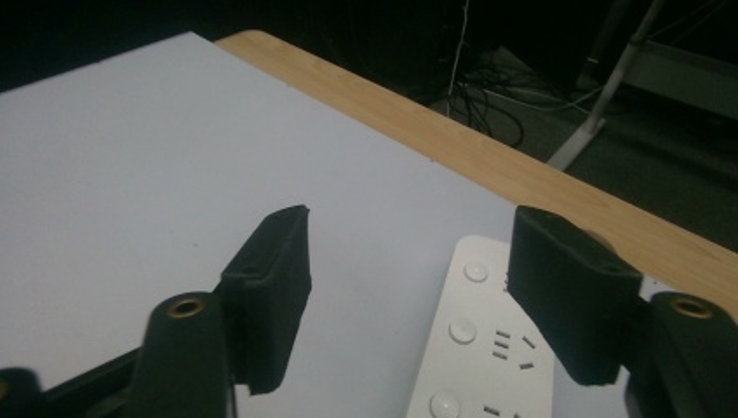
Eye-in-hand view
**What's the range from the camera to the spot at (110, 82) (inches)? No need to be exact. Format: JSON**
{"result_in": 17}

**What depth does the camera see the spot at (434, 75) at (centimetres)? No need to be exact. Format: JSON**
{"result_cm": 159}

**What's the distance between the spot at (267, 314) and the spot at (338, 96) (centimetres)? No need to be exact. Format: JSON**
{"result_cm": 41}

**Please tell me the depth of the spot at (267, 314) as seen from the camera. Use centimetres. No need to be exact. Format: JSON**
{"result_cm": 7}

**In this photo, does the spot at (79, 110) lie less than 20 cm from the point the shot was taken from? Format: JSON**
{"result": false}

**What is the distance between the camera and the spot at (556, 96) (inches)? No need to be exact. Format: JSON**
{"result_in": 68}

